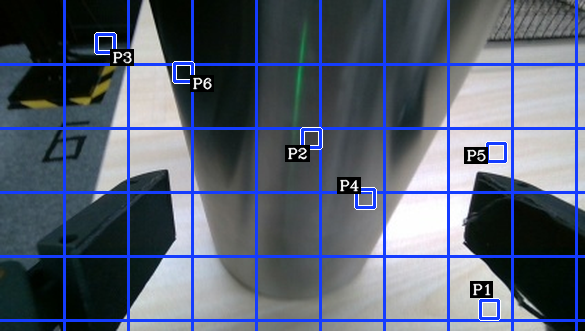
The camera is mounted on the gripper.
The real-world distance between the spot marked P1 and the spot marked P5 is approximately 12.3 cm.
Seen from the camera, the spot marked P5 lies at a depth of 21.9 cm.
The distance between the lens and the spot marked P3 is 152.9 cm.
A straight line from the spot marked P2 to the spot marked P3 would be 185.5 cm long.
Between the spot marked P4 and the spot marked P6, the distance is 6.4 cm.
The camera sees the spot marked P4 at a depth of 9.4 cm.
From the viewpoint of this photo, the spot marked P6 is 7.6 cm away.
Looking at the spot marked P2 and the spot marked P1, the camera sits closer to the spot marked P2.
